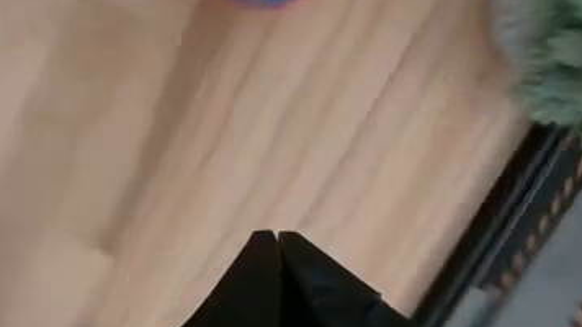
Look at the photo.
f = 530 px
Depth of pixel (x=376, y=249) from the viewer (meters)? Reply in plain English.
About 0.431 meters.
Determine the distance from pixel (x=28, y=8) to pixel (x=437, y=175). Report lengths in meters. Reply in plain English.
Estimated: 0.315 meters.
Tell me how far it is between pixel (x=111, y=218) and pixel (x=53, y=303). Report lengths in meters. Reply in plain English.
The distance is about 0.075 meters.
